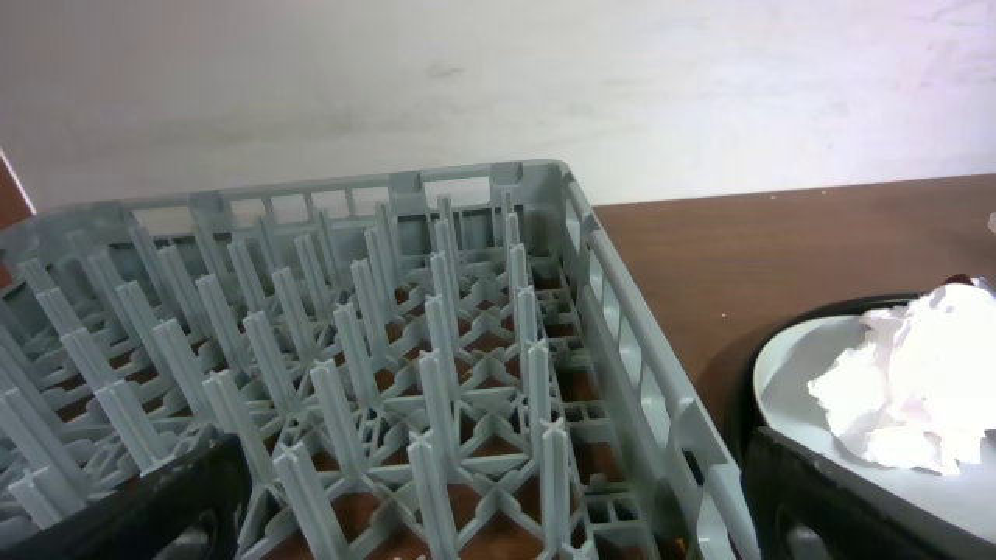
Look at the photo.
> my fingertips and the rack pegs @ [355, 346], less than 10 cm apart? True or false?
false
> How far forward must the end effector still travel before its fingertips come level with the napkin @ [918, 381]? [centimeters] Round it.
15 cm
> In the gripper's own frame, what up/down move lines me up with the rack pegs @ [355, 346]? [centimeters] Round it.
11 cm down
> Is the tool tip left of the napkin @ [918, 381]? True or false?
true
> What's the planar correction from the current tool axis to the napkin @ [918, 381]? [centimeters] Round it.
23 cm right, then 10 cm down
